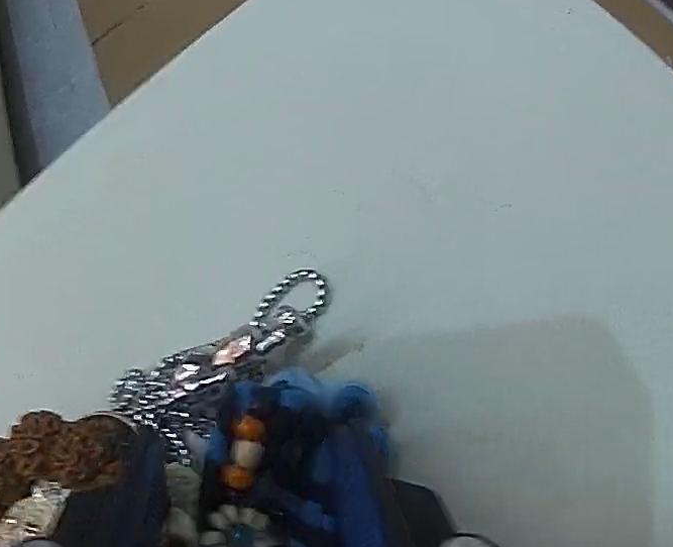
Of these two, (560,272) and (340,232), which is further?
(340,232)

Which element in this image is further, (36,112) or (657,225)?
(36,112)

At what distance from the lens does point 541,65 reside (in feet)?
0.497

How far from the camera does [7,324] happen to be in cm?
19.5

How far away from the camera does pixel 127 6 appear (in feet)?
3.274

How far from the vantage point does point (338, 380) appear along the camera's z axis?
0.481 feet

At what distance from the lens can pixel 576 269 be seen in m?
0.133

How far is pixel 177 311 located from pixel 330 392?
0.059 metres

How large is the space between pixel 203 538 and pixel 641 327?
0.102 meters

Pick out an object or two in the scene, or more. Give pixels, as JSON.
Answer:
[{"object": "brown bracelet", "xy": [46, 456]}, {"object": "silver chain", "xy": [248, 345]}]

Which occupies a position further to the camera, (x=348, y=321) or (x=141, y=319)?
(x=141, y=319)

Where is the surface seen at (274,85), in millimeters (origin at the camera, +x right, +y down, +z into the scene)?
(-18, -58, 184)

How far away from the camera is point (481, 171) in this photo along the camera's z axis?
15.0 centimetres

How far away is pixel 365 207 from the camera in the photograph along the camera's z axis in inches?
6.27

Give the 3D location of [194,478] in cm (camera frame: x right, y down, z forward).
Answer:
(-3.0, 4.5, 12.7)

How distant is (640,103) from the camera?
0.138 m

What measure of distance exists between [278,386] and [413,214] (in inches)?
2.19

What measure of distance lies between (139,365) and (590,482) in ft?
0.401
